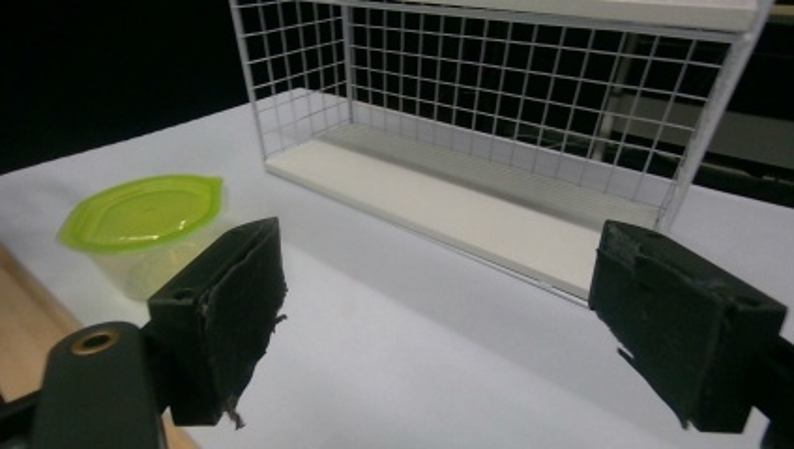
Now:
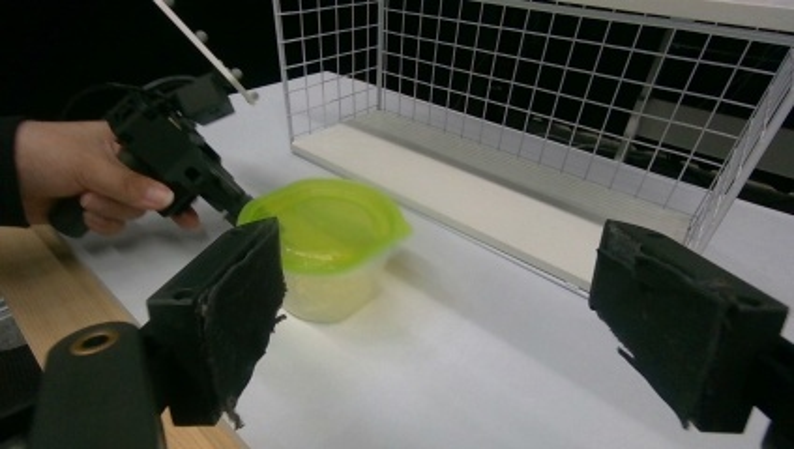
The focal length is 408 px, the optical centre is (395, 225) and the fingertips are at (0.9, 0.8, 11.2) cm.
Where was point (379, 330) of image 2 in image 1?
[364, 337]
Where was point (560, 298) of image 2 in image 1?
[538, 299]
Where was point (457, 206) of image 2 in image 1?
[432, 214]
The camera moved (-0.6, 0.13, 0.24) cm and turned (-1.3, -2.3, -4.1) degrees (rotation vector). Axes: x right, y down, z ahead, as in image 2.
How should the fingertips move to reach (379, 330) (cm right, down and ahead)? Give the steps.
In image 1: (364, 337)
Lens distortion: small
Corrected for the turn = (364, 337) rotated by (1.3, 2.3, 4.1) degrees = (373, 325)
Parallax in x = 373 - 379 = -6 px, too small to triangulate
Estimated depth ~ 27.2 cm
Right of the camera = (x - centre x) * depth / focal length = (379 - 395) * 27.2 / 408 = -1.1 cm
Down from the camera = (y - centre y) * depth / focal length = (330 - 225) * 27.2 / 408 = 7.0 cm
From the fingertips = (right, down, depth) - fingertips = (-1.1, 7.0, 27.2) - (0.9, 0.8, 11.2) = (-2.0, 6.2, 16.0) cm
Is that point where the fingertips would close? no
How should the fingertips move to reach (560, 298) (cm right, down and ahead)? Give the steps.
In image 1: (538, 299)
Lens distortion: small
Corrected for the turn = (538, 299) rotated by (1.3, 2.3, 4.1) degrees = (551, 301)
Parallax in x = 551 - 560 = -9 px, too small to triangulate
Estimated depth ~ 30.2 cm
Right of the camera = (x - centre x) * depth / focal length = (560 - 395) * 30.2 / 408 = 12.2 cm
Down from the camera = (y - centre y) * depth / focal length = (298 - 225) * 30.2 / 408 = 5.4 cm
From the fingertips = (right, down, depth) - fingertips = (12.2, 5.4, 30.2) - (0.9, 0.8, 11.2) = (11.3, 4.6, 19.0) cm
Is that point where the fingertips would close? no
